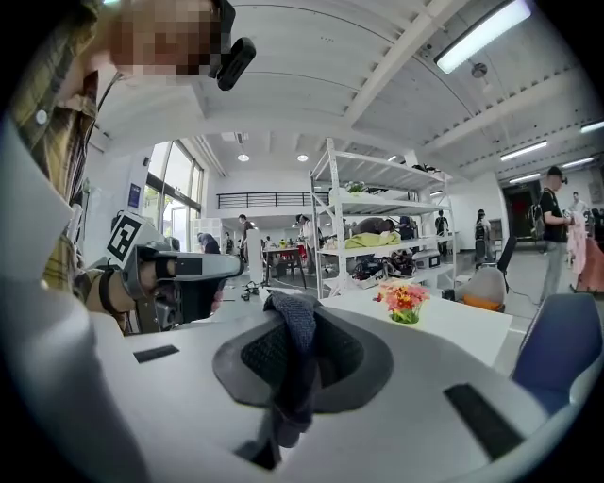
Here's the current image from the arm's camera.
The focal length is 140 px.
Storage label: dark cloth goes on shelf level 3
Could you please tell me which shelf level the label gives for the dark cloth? The label says the dark cloth goes on shelf level 3.
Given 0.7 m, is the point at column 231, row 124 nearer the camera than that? No.
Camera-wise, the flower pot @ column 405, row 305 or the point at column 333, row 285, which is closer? The flower pot @ column 405, row 305.
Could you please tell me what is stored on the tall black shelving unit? The shelving unit is white, not black; it holds assorted items.
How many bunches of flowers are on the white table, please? One
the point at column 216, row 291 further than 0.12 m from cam Yes.
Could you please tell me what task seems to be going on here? Handling a dark cloth item
